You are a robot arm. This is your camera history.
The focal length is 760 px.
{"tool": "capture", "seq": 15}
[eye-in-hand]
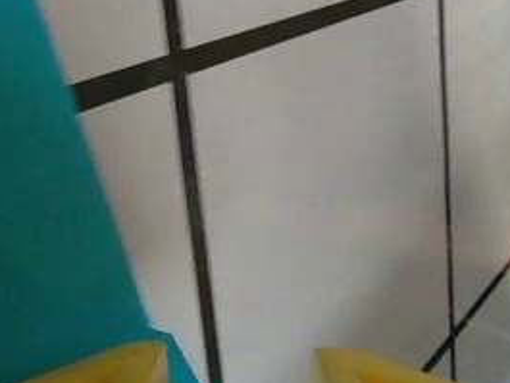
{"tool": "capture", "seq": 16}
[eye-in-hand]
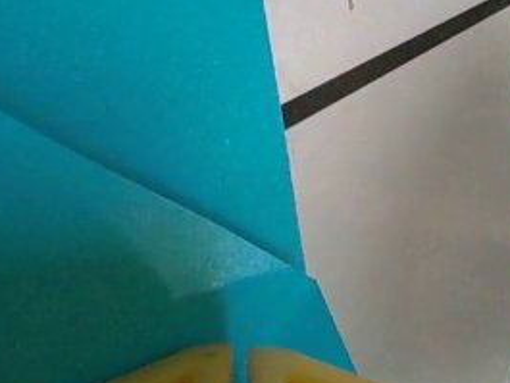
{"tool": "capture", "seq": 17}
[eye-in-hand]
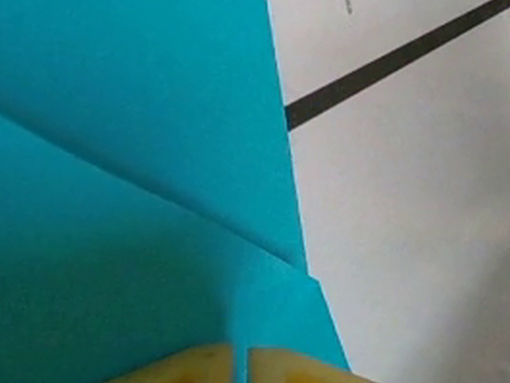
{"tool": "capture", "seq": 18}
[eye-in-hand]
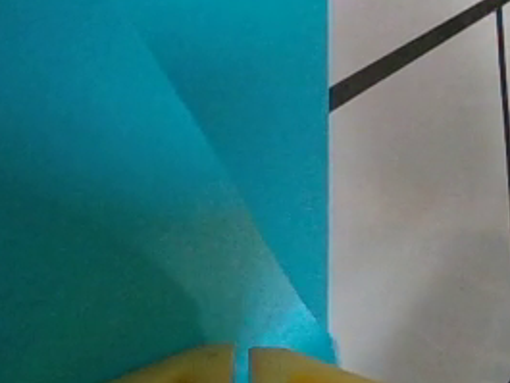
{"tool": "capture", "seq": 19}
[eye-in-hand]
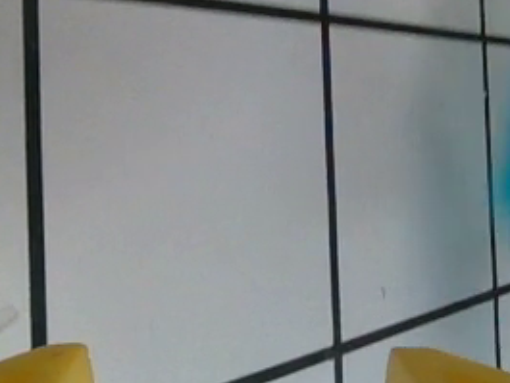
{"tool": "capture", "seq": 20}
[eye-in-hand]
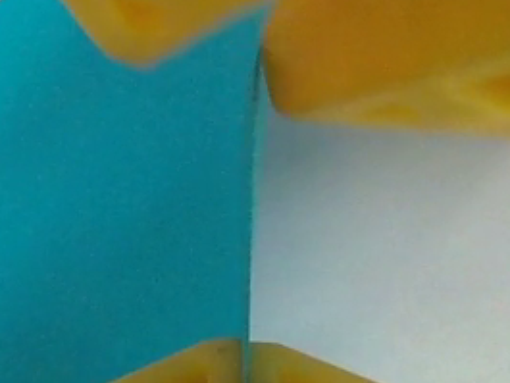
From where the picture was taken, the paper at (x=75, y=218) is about 149mm away.
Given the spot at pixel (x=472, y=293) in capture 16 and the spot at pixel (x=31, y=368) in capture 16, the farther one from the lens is the spot at pixel (x=472, y=293) in capture 16.
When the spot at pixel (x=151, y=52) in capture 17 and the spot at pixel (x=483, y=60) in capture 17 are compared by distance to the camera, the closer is the spot at pixel (x=151, y=52) in capture 17.
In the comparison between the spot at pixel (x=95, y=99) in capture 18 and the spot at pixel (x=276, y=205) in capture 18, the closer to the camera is the spot at pixel (x=95, y=99) in capture 18.
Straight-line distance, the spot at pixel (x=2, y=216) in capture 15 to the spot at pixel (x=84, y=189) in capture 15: 12mm.
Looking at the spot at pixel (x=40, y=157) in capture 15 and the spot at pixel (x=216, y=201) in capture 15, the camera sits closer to the spot at pixel (x=40, y=157) in capture 15.
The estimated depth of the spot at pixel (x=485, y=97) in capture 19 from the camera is 302mm.
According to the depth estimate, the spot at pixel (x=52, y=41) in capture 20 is 165mm from the camera.
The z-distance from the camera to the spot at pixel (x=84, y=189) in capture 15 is 95mm.
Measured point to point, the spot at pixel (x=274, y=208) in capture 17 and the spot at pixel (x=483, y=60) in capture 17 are 84mm apart.
